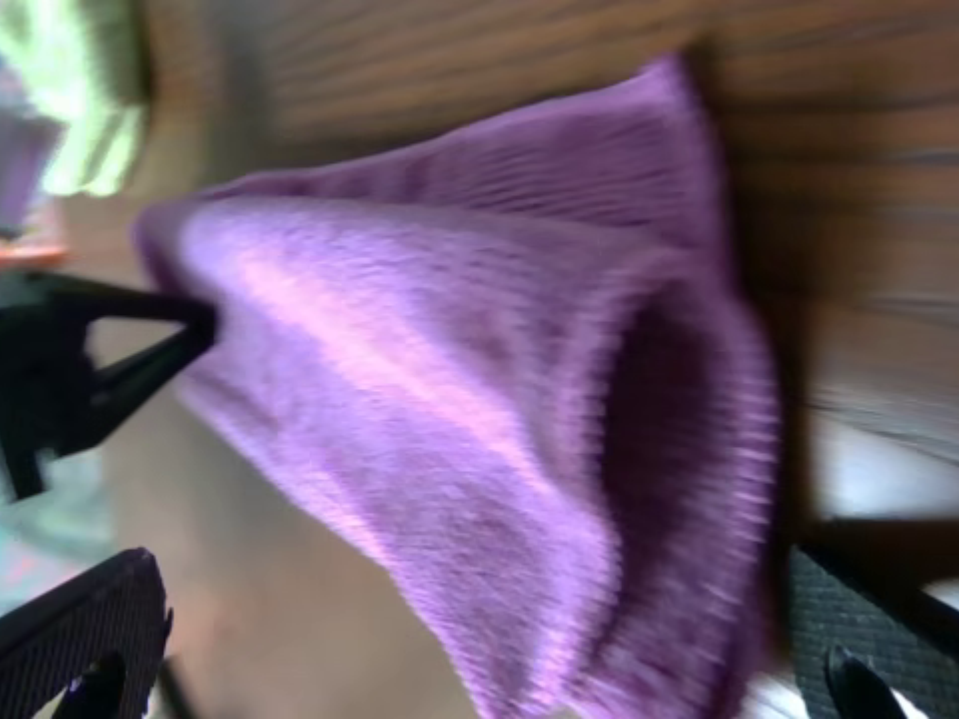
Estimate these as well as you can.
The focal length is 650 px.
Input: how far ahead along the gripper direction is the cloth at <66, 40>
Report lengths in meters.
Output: 0.332
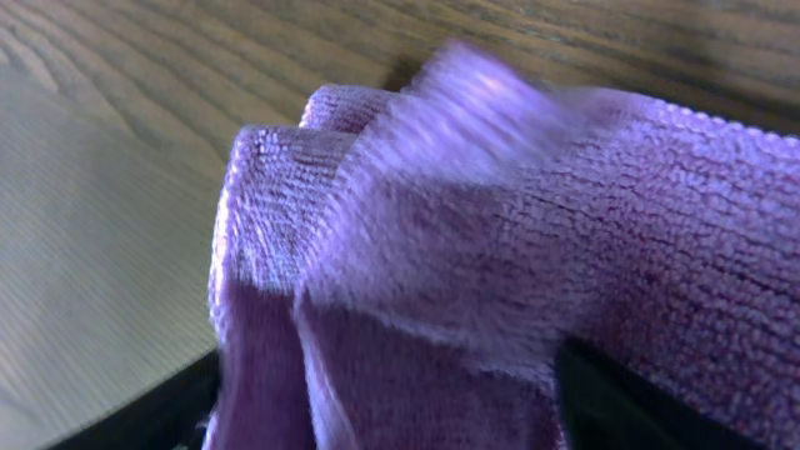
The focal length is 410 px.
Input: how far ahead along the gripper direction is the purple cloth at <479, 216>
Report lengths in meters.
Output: 0.014
